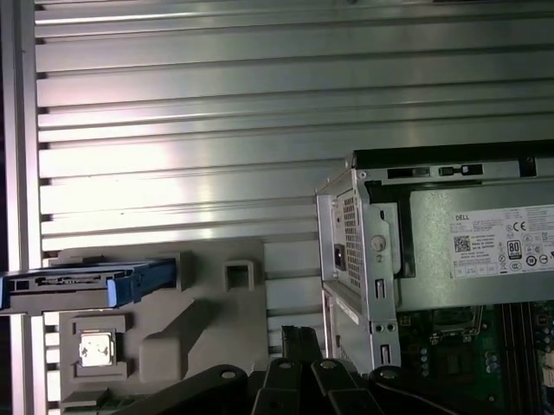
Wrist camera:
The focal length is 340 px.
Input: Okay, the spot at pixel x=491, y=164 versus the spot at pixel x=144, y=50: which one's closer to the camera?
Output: spot at pixel x=491, y=164
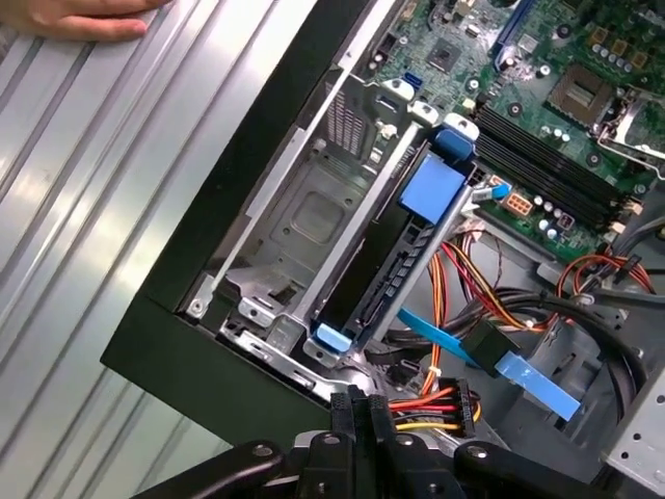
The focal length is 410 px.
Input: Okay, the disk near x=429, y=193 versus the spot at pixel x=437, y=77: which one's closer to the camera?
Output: disk near x=429, y=193
